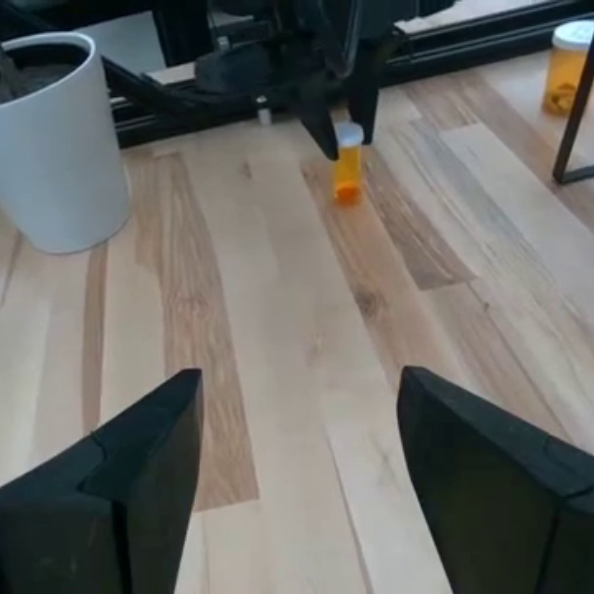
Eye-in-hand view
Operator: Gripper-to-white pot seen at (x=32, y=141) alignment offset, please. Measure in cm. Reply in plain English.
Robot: To aim the arm at the white pot seen at (x=32, y=141), jog it 16.6cm left and 2.9cm up.
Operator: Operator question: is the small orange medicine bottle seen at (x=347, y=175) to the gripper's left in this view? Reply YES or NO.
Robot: NO
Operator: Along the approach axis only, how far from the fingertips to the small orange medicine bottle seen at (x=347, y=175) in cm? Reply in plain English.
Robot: Projected onto the approach axis, the distance from the fingertips to the small orange medicine bottle seen at (x=347, y=175) comes to 34.0cm.
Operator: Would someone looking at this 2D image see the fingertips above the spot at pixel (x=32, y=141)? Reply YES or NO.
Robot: NO.
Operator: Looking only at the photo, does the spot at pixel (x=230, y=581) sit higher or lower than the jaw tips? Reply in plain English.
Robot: In the photo, the spot at pixel (x=230, y=581) appears lower than the jaw tips.
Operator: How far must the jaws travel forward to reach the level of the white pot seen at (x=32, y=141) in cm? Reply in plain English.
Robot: The approach-axis offset between the TCP and the white pot seen at (x=32, y=141) is 29.3cm.
